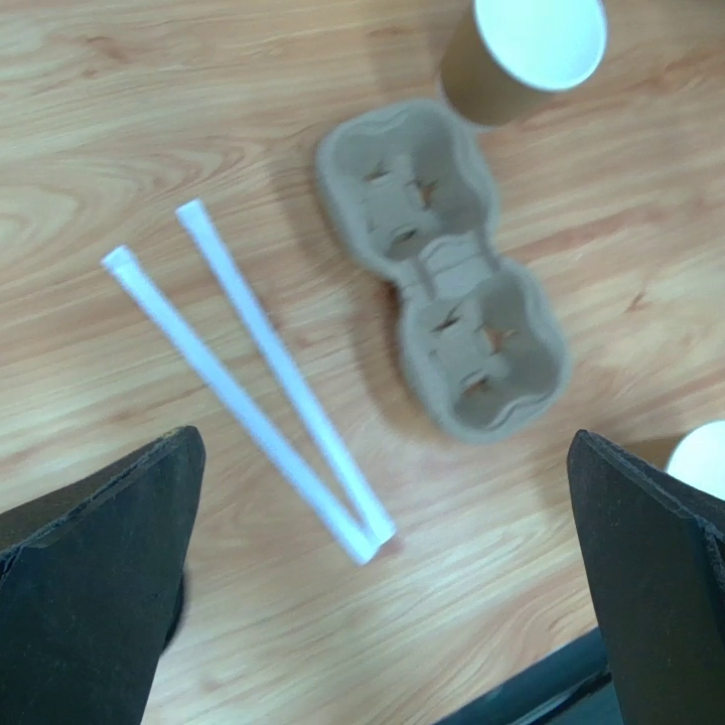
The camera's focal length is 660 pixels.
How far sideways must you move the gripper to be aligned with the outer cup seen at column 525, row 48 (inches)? 3.1 in to the right, approximately.
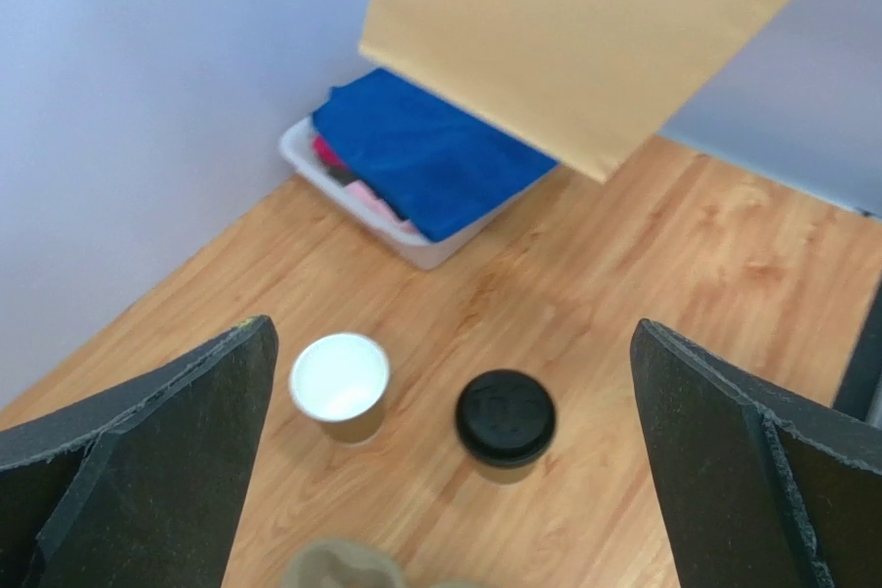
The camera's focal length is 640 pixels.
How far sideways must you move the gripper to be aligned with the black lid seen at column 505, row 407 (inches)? 1.6 in to the right, approximately.
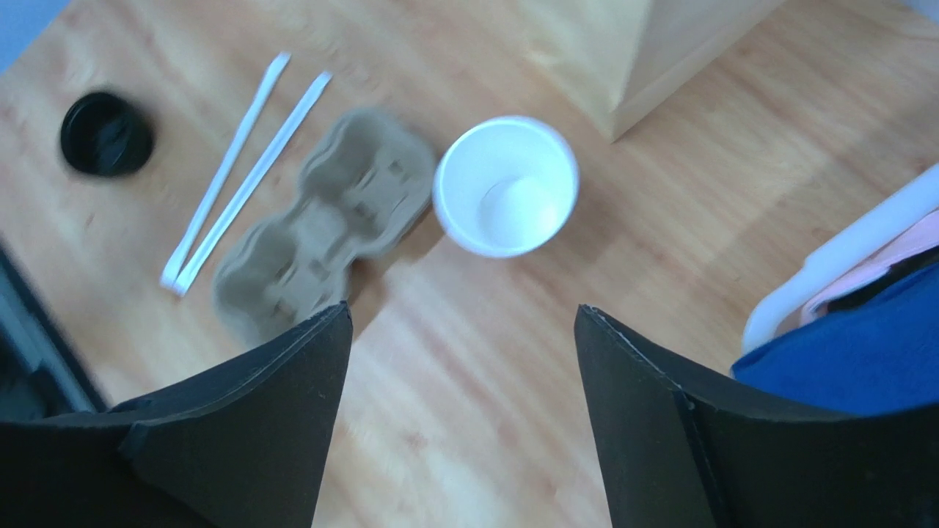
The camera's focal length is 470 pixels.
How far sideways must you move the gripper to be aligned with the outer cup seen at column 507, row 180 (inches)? 1.1 in to the right, approximately.
